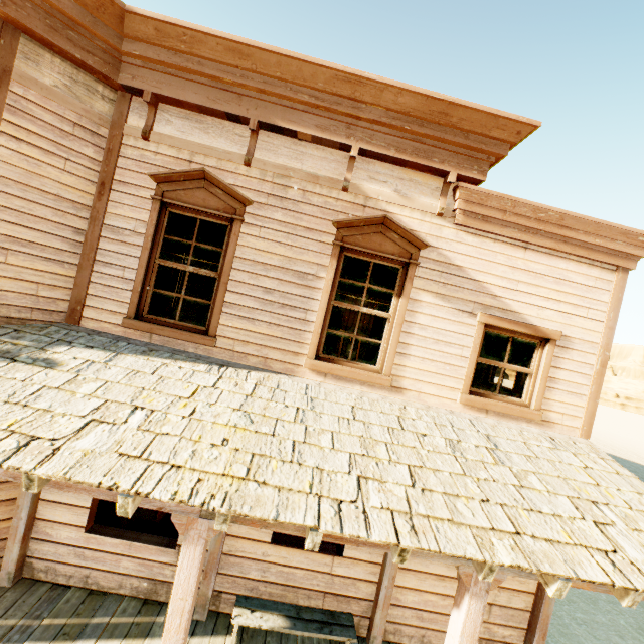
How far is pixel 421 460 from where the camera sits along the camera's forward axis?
11.2 feet

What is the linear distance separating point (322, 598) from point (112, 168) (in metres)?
6.73

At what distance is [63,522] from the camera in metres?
4.45

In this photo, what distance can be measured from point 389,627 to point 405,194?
633 cm

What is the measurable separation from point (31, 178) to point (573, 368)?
774cm

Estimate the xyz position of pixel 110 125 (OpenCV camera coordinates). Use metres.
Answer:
(-2.86, -2.66, 4.35)

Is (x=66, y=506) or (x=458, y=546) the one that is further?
(x=66, y=506)

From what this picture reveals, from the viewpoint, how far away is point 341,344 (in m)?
11.0

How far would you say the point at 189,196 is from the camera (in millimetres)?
4457

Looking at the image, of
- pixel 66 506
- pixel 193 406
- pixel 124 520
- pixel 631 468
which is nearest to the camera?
pixel 193 406

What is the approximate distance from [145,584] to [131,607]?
0.26 metres

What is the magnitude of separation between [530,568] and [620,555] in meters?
1.04

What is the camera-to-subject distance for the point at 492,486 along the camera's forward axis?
10.7ft

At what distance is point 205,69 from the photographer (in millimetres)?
4090

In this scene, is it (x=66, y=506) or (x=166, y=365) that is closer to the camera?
(x=166, y=365)

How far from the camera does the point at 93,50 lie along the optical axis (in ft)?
13.0

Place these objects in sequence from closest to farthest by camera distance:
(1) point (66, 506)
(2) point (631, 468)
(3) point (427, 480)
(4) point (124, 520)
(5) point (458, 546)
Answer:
(5) point (458, 546)
(3) point (427, 480)
(1) point (66, 506)
(4) point (124, 520)
(2) point (631, 468)

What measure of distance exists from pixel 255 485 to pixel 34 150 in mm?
4662

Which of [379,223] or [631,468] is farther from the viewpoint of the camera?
[631,468]

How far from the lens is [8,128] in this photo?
12.1 feet

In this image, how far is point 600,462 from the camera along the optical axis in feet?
14.0

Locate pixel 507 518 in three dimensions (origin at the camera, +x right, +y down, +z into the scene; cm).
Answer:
(166, 176, 288)

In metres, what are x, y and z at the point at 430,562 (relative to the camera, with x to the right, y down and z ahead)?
(1.60, 3.56, 4.75)
